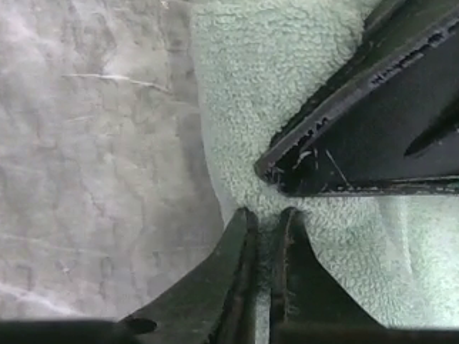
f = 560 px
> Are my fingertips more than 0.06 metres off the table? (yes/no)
No
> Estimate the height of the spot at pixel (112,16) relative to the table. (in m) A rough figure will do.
0.00 metres
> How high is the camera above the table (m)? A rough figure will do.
0.16 metres
